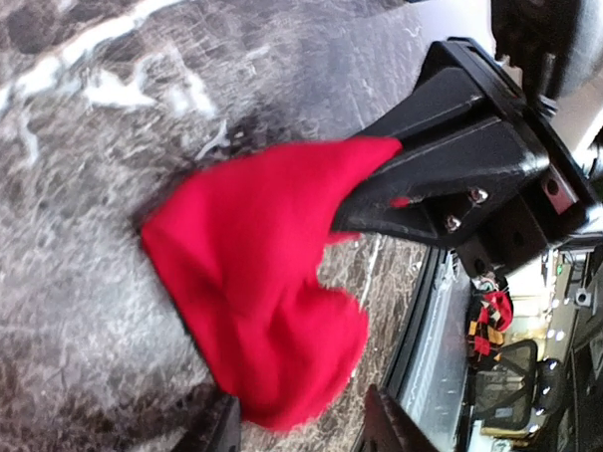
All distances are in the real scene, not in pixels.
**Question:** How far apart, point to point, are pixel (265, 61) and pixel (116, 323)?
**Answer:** 10.9 centimetres

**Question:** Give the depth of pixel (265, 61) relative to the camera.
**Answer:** 12.6 centimetres

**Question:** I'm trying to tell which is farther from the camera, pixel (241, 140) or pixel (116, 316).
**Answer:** Pixel (241, 140)

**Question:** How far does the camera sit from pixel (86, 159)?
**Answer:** 6.6 centimetres

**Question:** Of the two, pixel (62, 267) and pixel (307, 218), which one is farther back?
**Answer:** Pixel (307, 218)

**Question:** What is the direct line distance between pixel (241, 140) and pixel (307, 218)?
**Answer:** 4.2 centimetres

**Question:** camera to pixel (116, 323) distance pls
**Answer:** 7.0 centimetres

